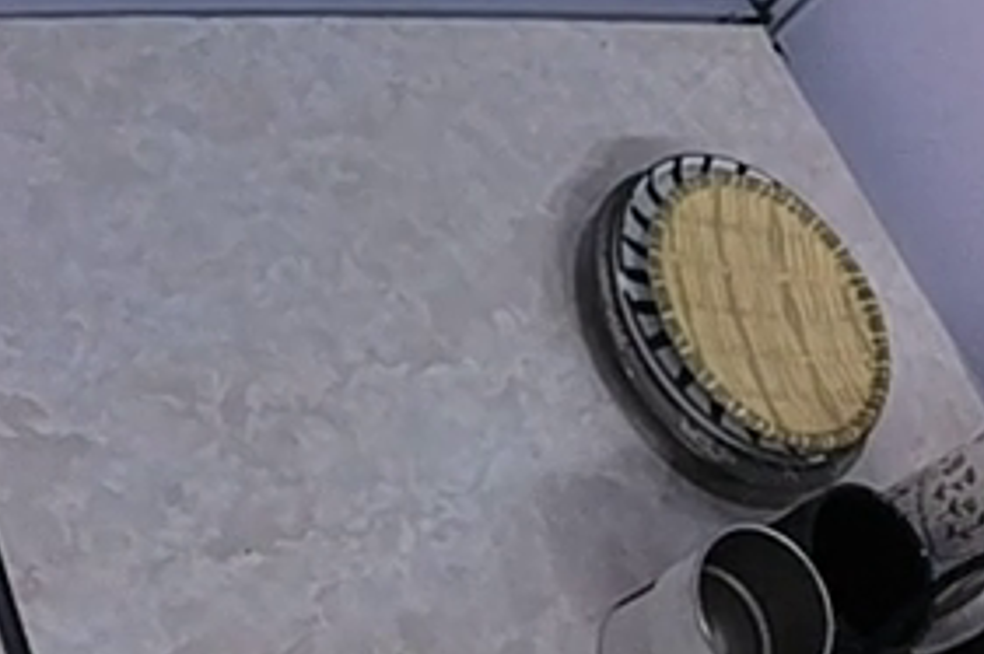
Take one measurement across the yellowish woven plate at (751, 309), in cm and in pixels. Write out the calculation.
Physical size ≈ 17.4 cm
Edge pixels: (682, 195), (862, 435)
Size in pixels = √((862 - 682)² + (435 - 195)²) = 300 px
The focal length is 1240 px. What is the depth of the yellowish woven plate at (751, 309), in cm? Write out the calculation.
Depth = focal length · physical size / size in pixels = 1240 · 17.4 / 300 = 71.9 cm
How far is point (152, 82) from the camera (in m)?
0.597
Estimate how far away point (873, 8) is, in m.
0.978
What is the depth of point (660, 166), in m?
0.724
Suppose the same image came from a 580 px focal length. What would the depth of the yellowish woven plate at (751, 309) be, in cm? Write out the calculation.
Depth = focal length · physical size / size in pixels = 580 · 17.4 / 300 = 33.6 cm
